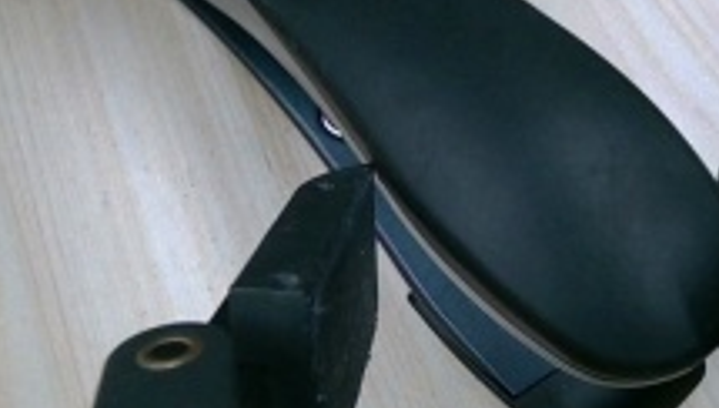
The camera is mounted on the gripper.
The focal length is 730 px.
How far back from the lens is the spot at pixel [369, 382] in centimetres? Answer: 18.8 cm
So how far away from us is the spot at pixel [356, 108] in this picture in centimetres? Answer: 10.4 cm
What's the spatial distance between the spot at pixel [95, 108] and the spot at pixel [369, 382] in centimetres? Answer: 11.6 cm
How far apart, point to point, are the spot at pixel [386, 269] and the spot at pixel [563, 229] in centimetres? Answer: 11.2 cm
distance camera the spot at pixel [225, 58]
In centimetres, please. Answer: 22.5 cm
How much farther from the viewer is the spot at pixel [386, 269] than the spot at pixel [563, 229] in centimetres? Answer: 11.0 cm
